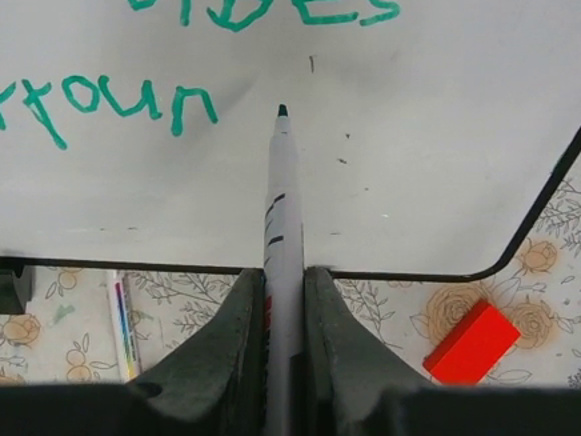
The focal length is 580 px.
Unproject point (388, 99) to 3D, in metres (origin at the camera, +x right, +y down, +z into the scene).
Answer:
(0.035, -0.042, 0.205)

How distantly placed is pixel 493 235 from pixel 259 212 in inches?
4.31

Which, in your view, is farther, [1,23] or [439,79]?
[439,79]

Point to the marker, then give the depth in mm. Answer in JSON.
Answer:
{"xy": [283, 191], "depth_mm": 149}

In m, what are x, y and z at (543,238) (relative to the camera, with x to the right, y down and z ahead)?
(0.143, 0.011, 0.326)

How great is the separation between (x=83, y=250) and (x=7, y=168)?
58mm

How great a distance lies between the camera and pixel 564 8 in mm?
178

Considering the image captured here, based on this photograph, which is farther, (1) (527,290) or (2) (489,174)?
(1) (527,290)

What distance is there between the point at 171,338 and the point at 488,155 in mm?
187

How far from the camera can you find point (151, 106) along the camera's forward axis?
0.674 ft

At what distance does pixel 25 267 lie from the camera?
0.286m

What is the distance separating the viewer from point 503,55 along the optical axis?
191 millimetres

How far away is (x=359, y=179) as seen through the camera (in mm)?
237

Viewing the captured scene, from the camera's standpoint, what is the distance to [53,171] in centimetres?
22.9

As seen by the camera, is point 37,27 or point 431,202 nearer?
point 37,27

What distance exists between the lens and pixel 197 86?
0.199 m

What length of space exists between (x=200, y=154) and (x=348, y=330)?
0.139 meters

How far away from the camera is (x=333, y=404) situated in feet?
0.227
